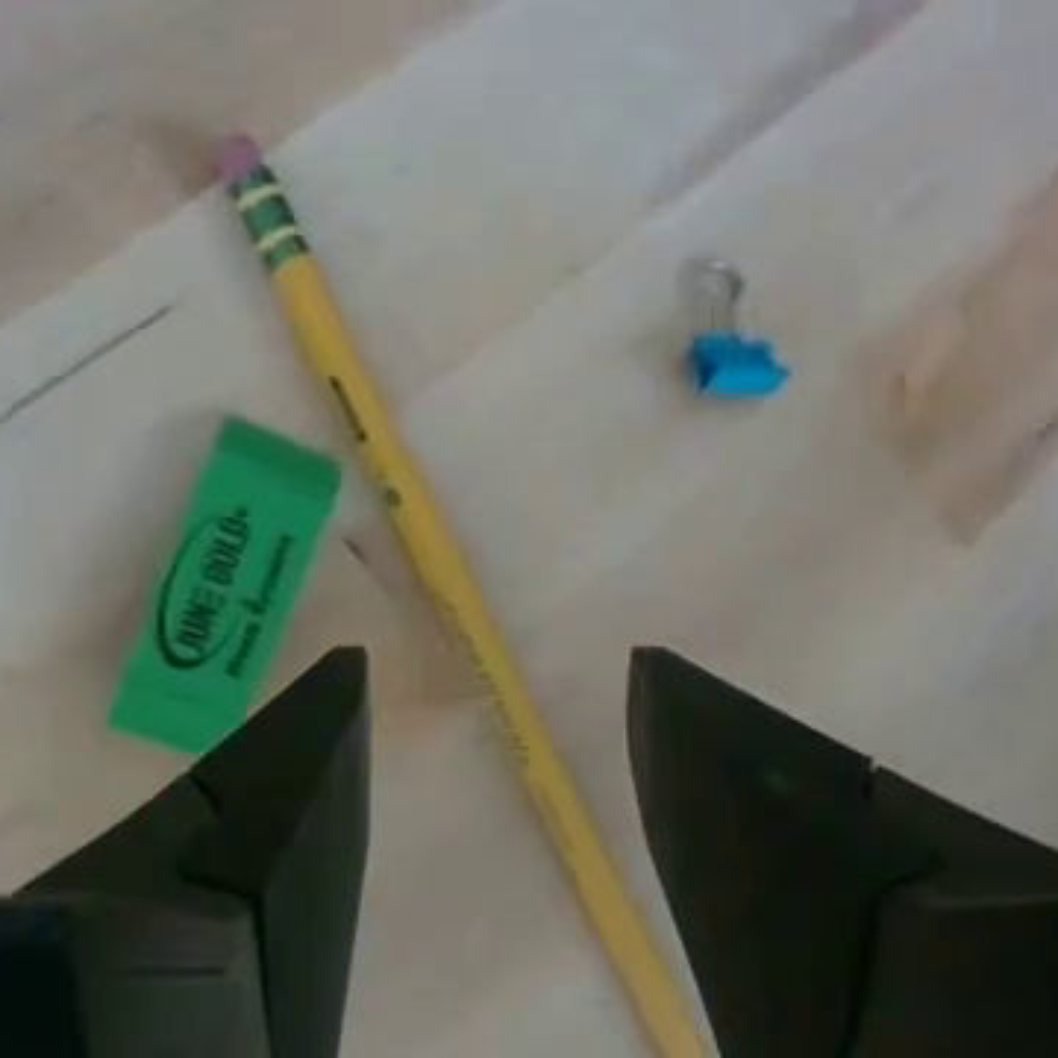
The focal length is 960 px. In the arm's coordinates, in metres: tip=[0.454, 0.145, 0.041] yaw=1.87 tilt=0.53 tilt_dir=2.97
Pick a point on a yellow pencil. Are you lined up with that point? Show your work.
Yellow pencil: pixel (424, 551)
Spot straight below the gripper: (426, 669)
Offset right in the image ≈ 0.000 m
Offset up in the image ≈ 0.019 m
Image right, in the arm's axes = (cos(yaw), sin(yaw)) = (cos(1.87), sin(1.87)) = (-0.295, 0.956)
Image up, in the arm's axes = (-sin(yaw), cos(yaw)) = (-0.956, -0.295)
Move = offset right × image right + offset up × image up = 0.000 × (-0.295, 0.956) + 0.019 × (-0.956, -0.295) = (-0.018, -0.006) m
Target = tip + move = (0.454, 0.145) + (-0.018, -0.006) = (0.436, 0.139) m
Distance to move = √((-0.018)² + (-0.006)²) = 0.019 m
Lined up (within 0.02 m)? 0.019 < 0.02, so yes
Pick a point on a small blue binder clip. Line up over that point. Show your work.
Small blue binder clip: pixel (736, 360)
Spot straight below the gripper: (426, 669)
Offset right in the image ≈ 0.053 m
Offset up in the image ≈ 0.052 m
Image right, in the arm's axes = (cos(yaw), sin(yaw)) = (cos(1.87), sin(1.87)) = (-0.295, 0.956)
Image up, in the arm's axes = (-sin(yaw), cos(yaw)) = (-0.956, -0.295)
Move = offset right × image right + offset up × image up = 0.053 × (-0.295, 0.956) + 0.052 × (-0.956, -0.295) = (-0.065, 0.035) m
Target = tip + move = (0.454, 0.145) + (-0.065, 0.035) = (0.389, 0.180) m
Distance to move = √((-0.065)² + 0.035²) = 0.074 m
Lined up already (within 0.02 m)? 0.074 ≥ 0.02, so no
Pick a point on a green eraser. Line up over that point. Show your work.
Green eraser: pixel (224, 577)
Spot straight below the gripper: (426, 669)
Offset right in the image ≈ -0.032 m
Offset up in the image ≈ 0.014 m
Image right, in the arm's axes = (cos(yaw), sin(yaw)) = (cos(1.87), sin(1.87)) = (-0.295, 0.956)
Image up, in the arm's axes = (-sin(yaw), cos(yaw)) = (-0.956, -0.295)
Move = offset right × image right + offset up × image up = -0.032 × (-0.295, 0.956) + 0.014 × (-0.956, -0.295) = (-0.004, -0.035) m
Target = tip + move = (0.454, 0.145) + (-0.004, -0.035) = (0.450, 0.110) m
Distance to move = √((-0.004)² + (-0.035)²) = 0.035 m
Lined up already (within 0.02 m)? 0.035 ≥ 0.02, so no
